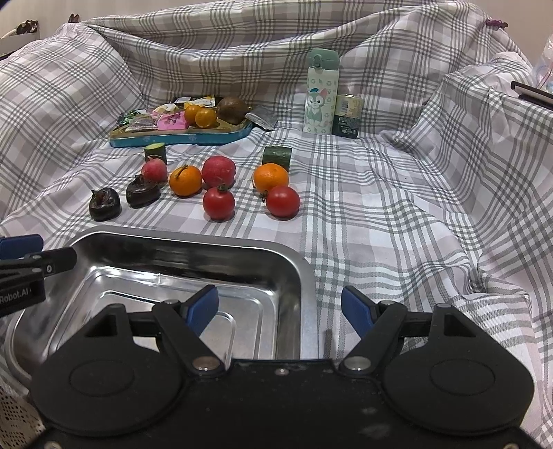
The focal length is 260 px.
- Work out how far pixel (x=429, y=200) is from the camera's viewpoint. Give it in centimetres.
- Estimated at 32.6 cm.
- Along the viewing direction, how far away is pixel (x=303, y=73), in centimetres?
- I'd estimate 51.2 cm.
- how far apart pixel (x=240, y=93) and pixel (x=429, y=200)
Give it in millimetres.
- Around 493 mm.
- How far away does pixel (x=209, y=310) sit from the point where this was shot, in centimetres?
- It's 11.2 cm away.
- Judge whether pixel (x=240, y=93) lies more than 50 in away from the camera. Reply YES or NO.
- NO
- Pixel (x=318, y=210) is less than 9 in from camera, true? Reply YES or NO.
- NO
